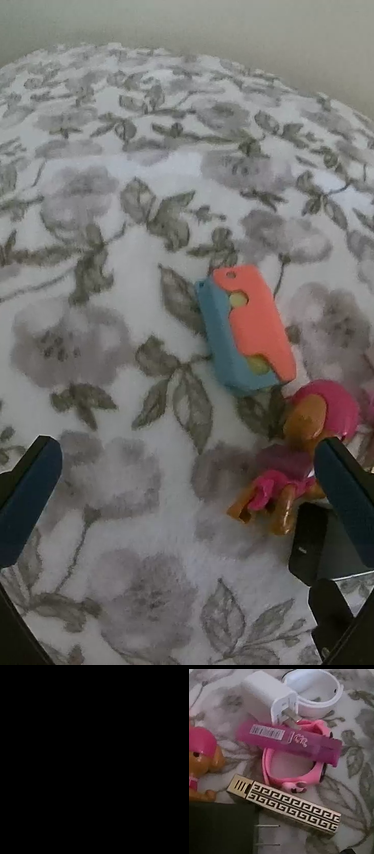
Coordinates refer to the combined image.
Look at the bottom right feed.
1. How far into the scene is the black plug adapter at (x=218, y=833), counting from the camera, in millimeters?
121
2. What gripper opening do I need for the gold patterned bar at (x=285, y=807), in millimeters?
15
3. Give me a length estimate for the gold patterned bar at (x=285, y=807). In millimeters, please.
80
